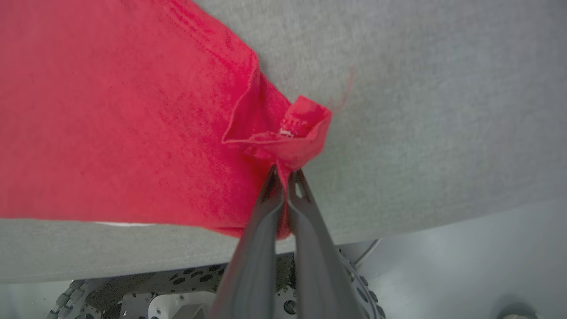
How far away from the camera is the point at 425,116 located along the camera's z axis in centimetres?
11.8

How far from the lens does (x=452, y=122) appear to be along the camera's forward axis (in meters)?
0.12

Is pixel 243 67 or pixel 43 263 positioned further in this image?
pixel 43 263

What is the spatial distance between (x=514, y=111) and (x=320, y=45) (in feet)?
0.36

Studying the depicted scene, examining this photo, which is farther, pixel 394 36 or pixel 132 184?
pixel 132 184

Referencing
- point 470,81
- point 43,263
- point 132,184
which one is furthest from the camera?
point 43,263

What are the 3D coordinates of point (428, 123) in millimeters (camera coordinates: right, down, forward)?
(81, -18, 118)

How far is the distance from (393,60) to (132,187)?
182mm

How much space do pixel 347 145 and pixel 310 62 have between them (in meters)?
0.05

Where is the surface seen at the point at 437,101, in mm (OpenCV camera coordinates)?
(85, -30, 116)

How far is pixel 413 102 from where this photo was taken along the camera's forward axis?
11.8 cm

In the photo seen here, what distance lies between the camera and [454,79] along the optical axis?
113mm

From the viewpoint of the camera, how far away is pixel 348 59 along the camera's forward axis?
12.0cm

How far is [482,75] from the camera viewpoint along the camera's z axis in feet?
0.36

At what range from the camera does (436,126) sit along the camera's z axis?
0.12 meters

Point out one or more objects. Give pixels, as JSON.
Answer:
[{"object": "garment", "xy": [110, 111]}]

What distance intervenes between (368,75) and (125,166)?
0.17m

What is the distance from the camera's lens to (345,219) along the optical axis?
134 millimetres
